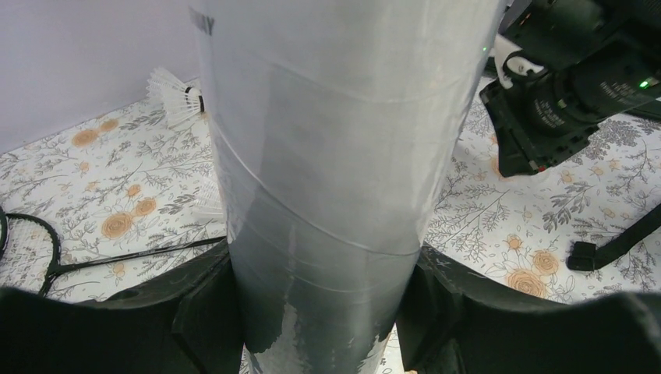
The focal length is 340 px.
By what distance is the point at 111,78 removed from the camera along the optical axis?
0.555 meters

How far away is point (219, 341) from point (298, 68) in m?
0.077

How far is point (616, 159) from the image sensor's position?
1.529 ft

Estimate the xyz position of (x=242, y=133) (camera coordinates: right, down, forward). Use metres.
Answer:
(-0.017, -0.011, 0.064)

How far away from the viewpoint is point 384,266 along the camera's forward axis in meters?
0.082

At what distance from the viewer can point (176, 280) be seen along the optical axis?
8.4 centimetres

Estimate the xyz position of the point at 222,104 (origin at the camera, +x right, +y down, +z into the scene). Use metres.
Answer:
(-0.021, -0.016, 0.063)

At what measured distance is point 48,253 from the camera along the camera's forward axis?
0.418 meters

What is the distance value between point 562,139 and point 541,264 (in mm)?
154

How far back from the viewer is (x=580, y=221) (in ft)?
1.352

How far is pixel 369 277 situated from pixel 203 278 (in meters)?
0.043

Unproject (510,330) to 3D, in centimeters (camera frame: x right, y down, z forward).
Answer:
(2.8, 2.2, 5.2)

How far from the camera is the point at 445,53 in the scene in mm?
53

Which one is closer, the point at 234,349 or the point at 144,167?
the point at 234,349

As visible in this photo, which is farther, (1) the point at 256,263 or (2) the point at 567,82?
(2) the point at 567,82

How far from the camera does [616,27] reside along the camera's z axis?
0.694 feet

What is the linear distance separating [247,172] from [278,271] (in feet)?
0.089

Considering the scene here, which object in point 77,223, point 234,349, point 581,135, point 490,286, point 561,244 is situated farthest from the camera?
point 77,223

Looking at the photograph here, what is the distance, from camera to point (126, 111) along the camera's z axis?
1.891 feet

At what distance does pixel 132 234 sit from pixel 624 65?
20.48 inches

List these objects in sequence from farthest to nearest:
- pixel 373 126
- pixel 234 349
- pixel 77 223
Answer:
pixel 77 223
pixel 234 349
pixel 373 126

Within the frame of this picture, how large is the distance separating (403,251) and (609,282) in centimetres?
41.6
